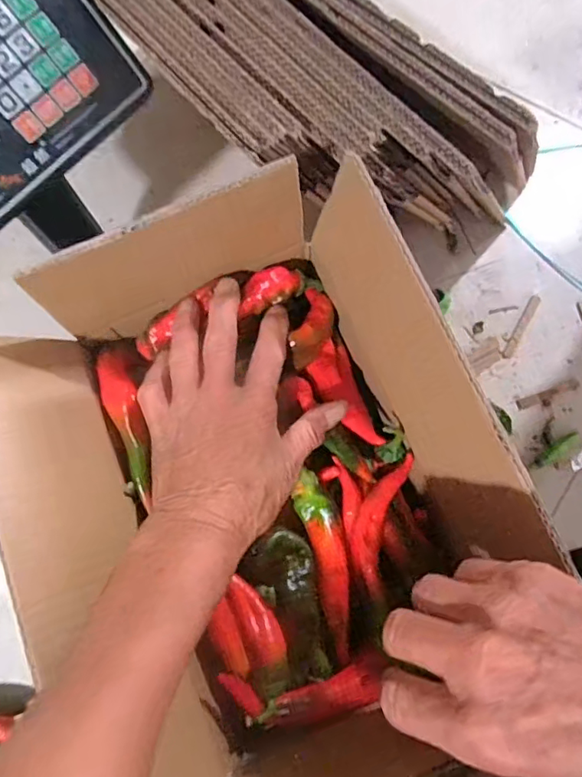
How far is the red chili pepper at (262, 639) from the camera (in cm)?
32.6
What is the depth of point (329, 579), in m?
0.325
